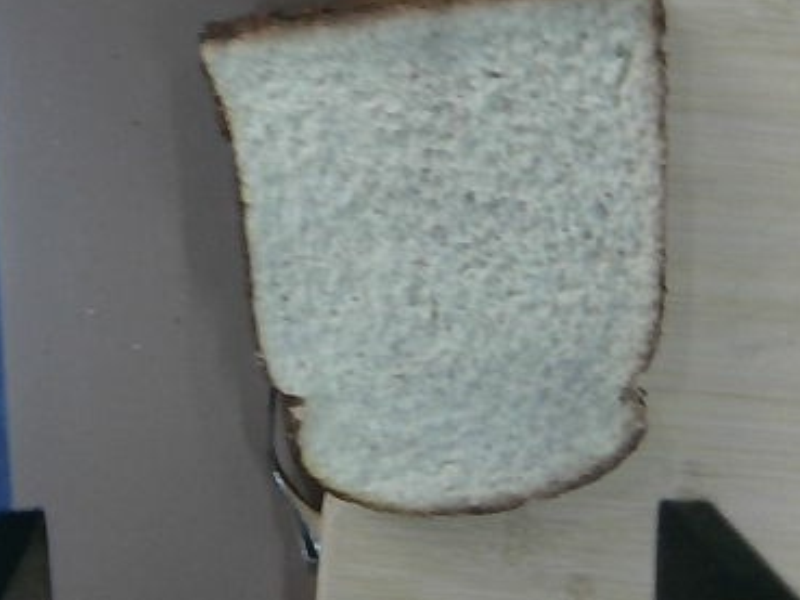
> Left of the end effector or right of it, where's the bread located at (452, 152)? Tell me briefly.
The bread? right.
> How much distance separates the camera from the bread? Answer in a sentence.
The bread sits about 23.7 centimetres away.
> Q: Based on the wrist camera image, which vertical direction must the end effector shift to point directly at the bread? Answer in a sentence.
Shift up, then it points at the bread.
